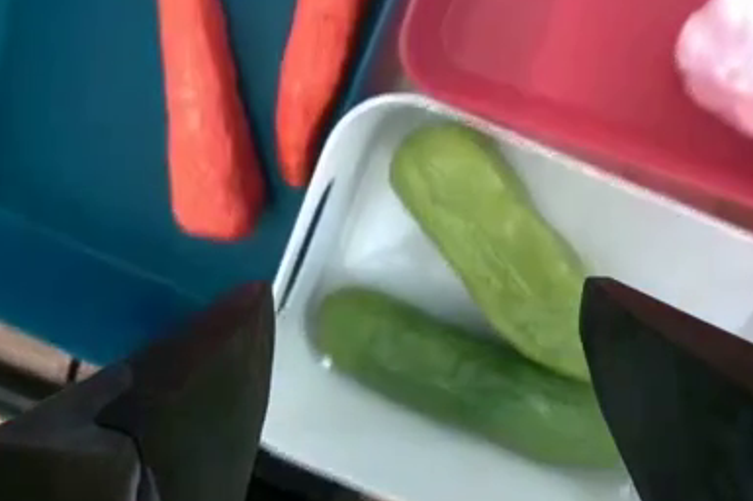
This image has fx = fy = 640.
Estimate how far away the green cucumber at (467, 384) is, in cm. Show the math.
Physical size ≈ 3.8 cm
Endpoints: (451, 424), (486, 341)
Apparent size = √((486 - 451)² + (424 - 341)²) = 90 px
Distance = focal length · physical size / apparent size = 640 · 3.8 / 90 = 27.0 cm
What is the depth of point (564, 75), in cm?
26.1
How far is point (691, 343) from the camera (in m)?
0.078
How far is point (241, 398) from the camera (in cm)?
8.7
